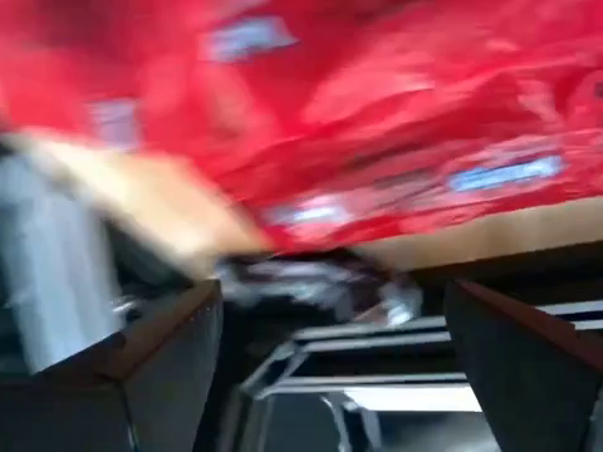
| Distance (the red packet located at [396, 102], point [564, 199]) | 6.0 cm |
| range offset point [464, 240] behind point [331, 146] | 3.1 cm |
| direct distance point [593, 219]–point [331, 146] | 8.3 cm |
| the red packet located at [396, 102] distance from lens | 9.3 cm |
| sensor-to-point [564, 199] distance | 11.4 cm |
